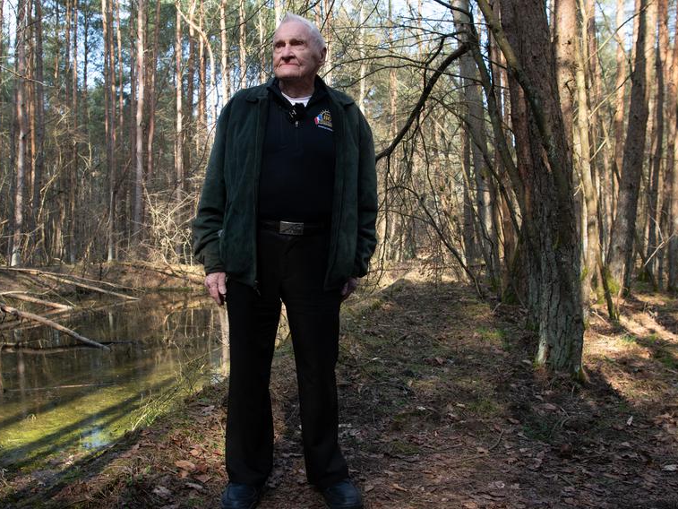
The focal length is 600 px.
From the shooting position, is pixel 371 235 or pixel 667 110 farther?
pixel 667 110

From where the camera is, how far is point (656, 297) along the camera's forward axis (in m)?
10.1

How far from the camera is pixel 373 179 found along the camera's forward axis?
107 inches

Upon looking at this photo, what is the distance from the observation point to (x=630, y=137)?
30.1ft

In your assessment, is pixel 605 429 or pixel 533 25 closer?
pixel 605 429

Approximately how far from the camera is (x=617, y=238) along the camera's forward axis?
30.9ft

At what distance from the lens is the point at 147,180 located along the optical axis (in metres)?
21.7

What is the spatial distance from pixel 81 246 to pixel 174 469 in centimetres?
2193

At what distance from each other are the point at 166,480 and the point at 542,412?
2419mm

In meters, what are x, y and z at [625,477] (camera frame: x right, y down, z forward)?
(1.43, 1.11, 2.95)

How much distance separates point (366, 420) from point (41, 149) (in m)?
19.3

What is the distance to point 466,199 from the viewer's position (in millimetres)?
9665

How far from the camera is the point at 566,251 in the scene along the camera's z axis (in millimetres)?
4368

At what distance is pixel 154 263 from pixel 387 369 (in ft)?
44.6

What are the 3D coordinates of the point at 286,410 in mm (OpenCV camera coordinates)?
(-342, 1015, 3888)

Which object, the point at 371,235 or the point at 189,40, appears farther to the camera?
the point at 189,40

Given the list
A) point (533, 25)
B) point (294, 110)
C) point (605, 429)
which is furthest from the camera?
point (533, 25)

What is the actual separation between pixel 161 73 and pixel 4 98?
26.8ft

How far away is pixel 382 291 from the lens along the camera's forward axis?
10.4 meters

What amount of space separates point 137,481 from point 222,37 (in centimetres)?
1841

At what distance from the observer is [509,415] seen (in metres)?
3.90

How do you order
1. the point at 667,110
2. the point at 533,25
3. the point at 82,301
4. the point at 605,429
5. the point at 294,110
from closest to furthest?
1. the point at 294,110
2. the point at 605,429
3. the point at 533,25
4. the point at 667,110
5. the point at 82,301

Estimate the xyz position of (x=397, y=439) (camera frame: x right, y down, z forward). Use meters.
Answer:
(0.35, 1.10, 3.53)
